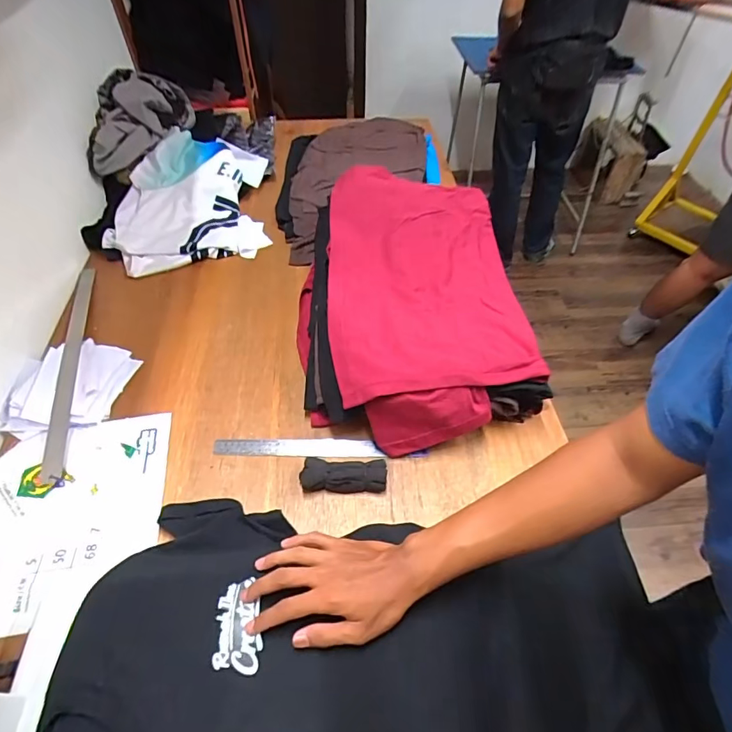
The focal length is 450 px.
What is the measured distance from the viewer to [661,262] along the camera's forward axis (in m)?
2.385

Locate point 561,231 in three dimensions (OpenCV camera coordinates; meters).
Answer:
(1.057, -0.729, 2.440)

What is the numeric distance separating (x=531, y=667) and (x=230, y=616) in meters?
0.339

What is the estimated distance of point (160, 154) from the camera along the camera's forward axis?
104.7cm

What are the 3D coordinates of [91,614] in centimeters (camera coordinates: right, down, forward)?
(-28.7, 26.0, 47.1)

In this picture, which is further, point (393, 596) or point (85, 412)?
point (85, 412)

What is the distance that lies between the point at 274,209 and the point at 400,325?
551 millimetres

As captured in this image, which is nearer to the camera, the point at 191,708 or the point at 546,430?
the point at 191,708

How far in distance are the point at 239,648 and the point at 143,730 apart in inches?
3.98

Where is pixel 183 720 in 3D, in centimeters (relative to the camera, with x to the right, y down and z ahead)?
(-17.2, 33.2, 42.2)

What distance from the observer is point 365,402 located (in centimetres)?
64.3

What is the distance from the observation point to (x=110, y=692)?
42.8cm

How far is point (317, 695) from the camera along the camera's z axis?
0.442 m

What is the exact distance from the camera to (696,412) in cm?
32.3

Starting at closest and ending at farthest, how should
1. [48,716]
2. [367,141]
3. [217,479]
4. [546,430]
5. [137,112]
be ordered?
1. [48,716]
2. [217,479]
3. [546,430]
4. [137,112]
5. [367,141]

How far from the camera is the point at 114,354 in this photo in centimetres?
78.6

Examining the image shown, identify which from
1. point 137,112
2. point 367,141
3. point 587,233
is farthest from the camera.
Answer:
point 587,233

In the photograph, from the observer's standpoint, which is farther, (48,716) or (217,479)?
(217,479)

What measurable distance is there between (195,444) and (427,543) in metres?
0.417

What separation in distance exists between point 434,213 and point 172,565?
76.3cm

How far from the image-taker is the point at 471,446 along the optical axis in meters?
0.730

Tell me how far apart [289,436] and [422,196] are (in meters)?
0.556

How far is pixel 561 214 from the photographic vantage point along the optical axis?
2.489m
